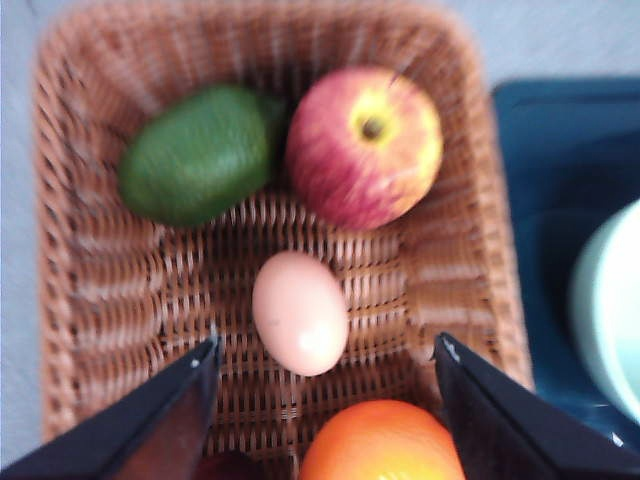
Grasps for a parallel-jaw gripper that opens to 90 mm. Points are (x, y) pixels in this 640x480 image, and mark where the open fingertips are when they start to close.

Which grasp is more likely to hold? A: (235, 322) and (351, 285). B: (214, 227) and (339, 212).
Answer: A

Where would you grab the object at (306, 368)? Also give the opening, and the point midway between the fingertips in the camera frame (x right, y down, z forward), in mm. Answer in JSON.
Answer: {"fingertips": [[231, 324], [357, 297]], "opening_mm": 66, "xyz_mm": [-19, 36, 233]}

